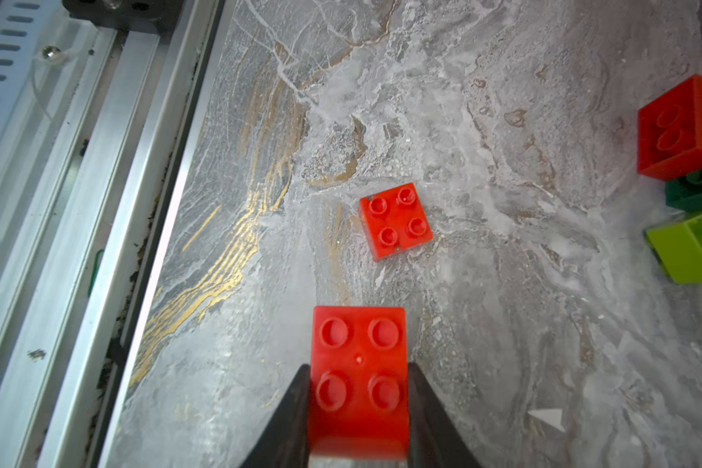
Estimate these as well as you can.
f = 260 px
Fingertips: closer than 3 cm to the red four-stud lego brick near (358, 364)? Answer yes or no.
Yes.
